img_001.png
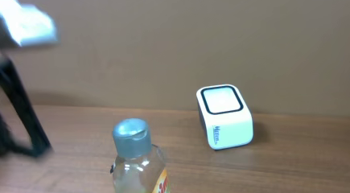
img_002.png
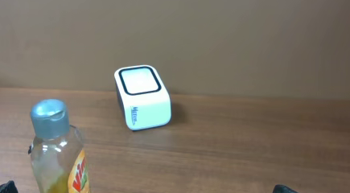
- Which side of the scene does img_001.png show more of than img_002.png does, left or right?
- left
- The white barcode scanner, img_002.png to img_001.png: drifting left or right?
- right
